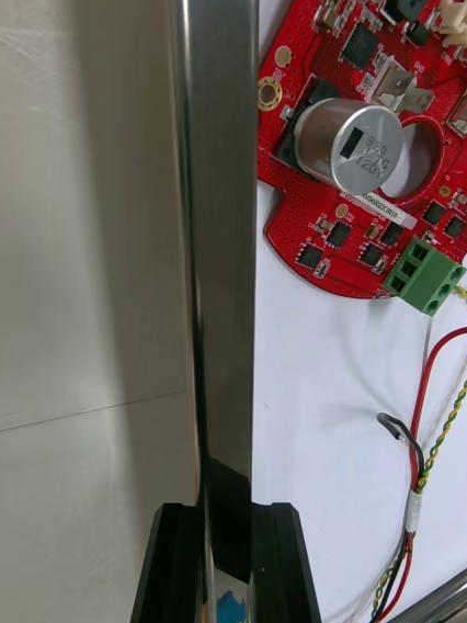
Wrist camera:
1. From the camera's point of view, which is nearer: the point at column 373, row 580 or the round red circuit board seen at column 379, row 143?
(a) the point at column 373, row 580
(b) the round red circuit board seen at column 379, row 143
b
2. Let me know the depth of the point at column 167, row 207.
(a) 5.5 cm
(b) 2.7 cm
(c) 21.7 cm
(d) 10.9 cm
d
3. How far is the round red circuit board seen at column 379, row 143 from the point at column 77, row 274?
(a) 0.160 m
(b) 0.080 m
b
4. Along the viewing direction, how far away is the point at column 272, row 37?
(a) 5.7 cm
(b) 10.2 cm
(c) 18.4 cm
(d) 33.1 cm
b
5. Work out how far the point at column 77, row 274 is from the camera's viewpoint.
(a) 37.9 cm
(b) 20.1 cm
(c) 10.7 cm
c
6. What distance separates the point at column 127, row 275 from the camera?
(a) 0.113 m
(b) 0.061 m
a
